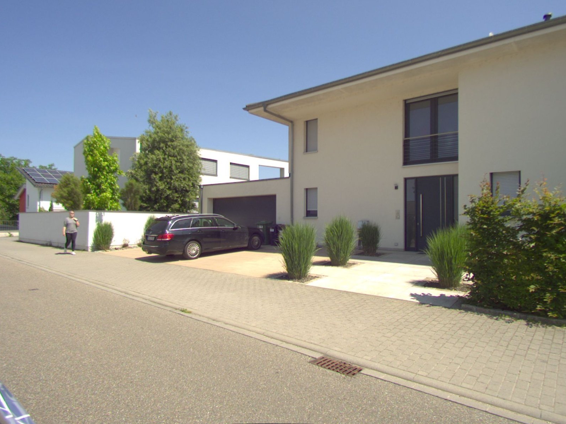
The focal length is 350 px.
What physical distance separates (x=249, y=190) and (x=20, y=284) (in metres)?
10.6

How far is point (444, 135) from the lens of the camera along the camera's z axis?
11.9 m

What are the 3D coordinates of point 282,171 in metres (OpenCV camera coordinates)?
(-0.09, -3.55, 31.95)

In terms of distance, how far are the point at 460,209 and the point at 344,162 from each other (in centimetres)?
449

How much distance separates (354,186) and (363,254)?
2946 mm

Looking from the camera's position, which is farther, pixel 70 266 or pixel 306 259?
pixel 70 266

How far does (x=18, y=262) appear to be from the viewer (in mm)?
11835

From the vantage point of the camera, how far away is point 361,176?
528 inches

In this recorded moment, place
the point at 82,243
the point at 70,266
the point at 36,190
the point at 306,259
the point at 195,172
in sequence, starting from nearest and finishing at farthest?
the point at 306,259, the point at 70,266, the point at 82,243, the point at 195,172, the point at 36,190

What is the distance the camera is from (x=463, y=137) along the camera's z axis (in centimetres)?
1032

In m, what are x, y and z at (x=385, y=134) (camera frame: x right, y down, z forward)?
(3.70, -2.71, 12.85)

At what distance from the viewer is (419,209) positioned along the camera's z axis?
1220cm

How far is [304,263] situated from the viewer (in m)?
8.37

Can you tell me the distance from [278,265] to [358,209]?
477 cm

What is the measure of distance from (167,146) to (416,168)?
13.4 metres

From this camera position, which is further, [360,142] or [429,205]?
[360,142]

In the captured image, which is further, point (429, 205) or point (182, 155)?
point (182, 155)

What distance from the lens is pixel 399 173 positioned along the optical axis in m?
12.5

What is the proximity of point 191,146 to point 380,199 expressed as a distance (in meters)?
11.6

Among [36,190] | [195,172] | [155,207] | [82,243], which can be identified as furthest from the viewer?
[36,190]

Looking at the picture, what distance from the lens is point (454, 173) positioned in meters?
11.5

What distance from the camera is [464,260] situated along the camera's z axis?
712cm

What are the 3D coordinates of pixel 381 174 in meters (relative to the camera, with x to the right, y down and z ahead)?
(3.56, -1.32, 12.93)
